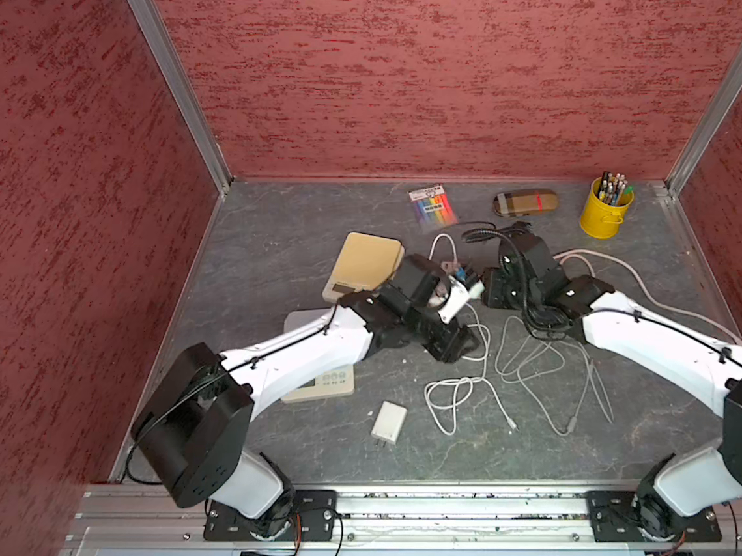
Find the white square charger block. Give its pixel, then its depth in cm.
(390, 418), 83.7 cm
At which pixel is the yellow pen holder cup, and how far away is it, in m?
(607, 200), 1.021 m
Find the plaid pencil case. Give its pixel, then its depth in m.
(535, 201), 1.145 m
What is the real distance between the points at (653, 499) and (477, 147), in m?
0.804
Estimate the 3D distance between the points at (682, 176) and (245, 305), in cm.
112.1
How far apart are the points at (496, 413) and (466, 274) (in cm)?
29.9
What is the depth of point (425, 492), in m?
0.788
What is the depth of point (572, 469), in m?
0.804
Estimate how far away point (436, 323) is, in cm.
73.5
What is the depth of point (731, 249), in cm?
106.0
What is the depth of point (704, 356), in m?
0.487
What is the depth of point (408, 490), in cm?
78.8
